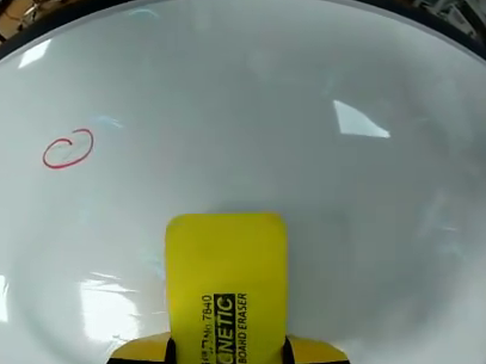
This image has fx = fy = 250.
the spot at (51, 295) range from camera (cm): 10.9
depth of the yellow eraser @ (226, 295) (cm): 8.3
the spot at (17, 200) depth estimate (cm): 12.4
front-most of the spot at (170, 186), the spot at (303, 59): spot at (170, 186)
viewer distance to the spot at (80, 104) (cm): 14.3
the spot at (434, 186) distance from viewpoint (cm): 13.6
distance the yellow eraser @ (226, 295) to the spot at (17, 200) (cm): 16.1
